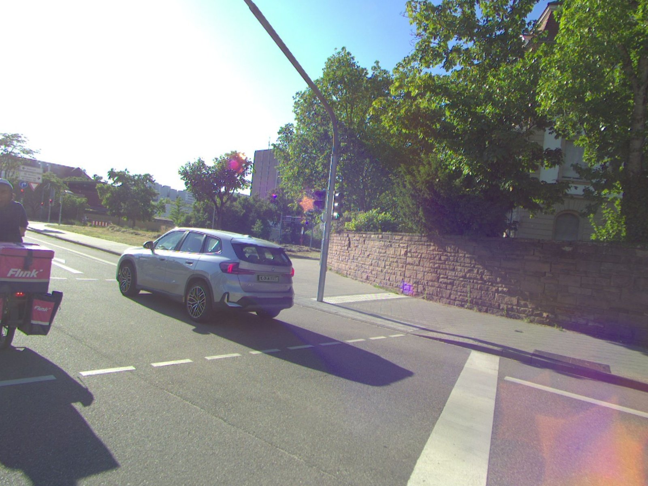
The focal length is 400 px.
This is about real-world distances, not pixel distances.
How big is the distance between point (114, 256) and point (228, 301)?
1481cm

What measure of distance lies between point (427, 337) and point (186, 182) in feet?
153

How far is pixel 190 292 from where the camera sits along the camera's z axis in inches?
285

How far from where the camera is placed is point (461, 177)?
1324 centimetres

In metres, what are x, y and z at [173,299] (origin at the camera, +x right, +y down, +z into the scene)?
(-2.80, 1.02, 7.57)

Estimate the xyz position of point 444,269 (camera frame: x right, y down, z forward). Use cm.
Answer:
(426, 90, 1388)

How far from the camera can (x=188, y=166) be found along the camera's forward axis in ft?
162

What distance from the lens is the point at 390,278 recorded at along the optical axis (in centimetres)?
1644

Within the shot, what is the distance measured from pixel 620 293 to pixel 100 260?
17.6m

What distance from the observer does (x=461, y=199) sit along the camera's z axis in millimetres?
13215

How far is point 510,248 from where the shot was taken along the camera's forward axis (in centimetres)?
1194

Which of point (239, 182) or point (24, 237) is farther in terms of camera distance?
point (239, 182)

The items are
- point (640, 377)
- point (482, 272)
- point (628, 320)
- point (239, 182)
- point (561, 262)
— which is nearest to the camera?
point (640, 377)

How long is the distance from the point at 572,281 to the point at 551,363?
4538 mm

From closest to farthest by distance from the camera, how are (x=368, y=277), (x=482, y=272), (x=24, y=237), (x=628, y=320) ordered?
(x=24, y=237), (x=628, y=320), (x=482, y=272), (x=368, y=277)

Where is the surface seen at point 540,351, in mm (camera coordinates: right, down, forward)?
(4335, 2090, 7790)

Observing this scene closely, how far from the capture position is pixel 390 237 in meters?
16.7

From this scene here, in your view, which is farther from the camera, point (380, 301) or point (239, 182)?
point (239, 182)

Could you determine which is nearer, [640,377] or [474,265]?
[640,377]

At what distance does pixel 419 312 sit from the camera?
37.9 ft

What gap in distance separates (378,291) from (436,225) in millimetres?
3518

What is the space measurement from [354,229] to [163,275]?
1314 cm

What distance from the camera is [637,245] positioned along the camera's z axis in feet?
31.4
